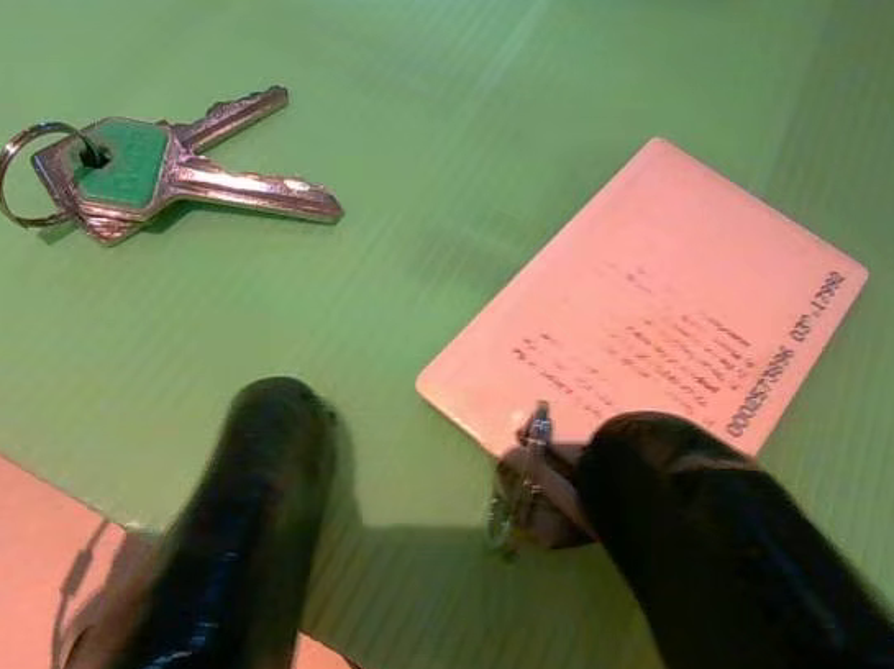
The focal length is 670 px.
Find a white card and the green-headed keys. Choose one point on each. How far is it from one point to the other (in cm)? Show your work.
White card: pixel (645, 318), depth ~ 12.5 cm
Green-headed keys: pixel (136, 158), depth ~ 13.0 cm
Difference in the image plane ~ 10.2 cm
Depth difference = 13.0 - 12.5 = 0.5 cm
Total distance = sqrt(difference in the image plane**2 + depth difference**2) = sqrt(10.2**2 + 0.5**2) = 10.2 cm
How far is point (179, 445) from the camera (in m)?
0.115
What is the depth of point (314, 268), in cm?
13.1
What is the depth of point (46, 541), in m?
0.648
